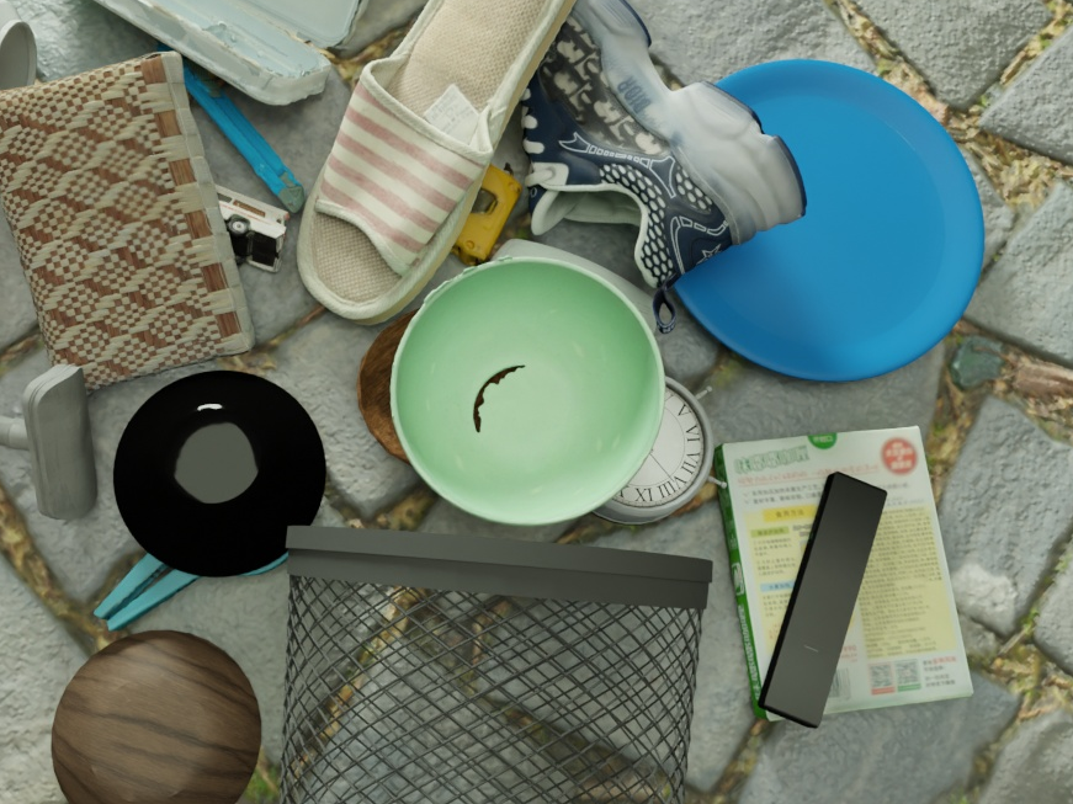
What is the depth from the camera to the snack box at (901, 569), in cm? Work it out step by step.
Opposite edges: (820, 433), (864, 710)
Actual span parallel to the image plane ~ 17.3 cm
Span in pixels = sqrt((864 - 820)**2 + (710 - 433)**2) = 280 px
Focal length ~ 1130 px
Depth = focal length * actual span / span in pixels = 1130 * 17.3 / 280 = 69.8 cm
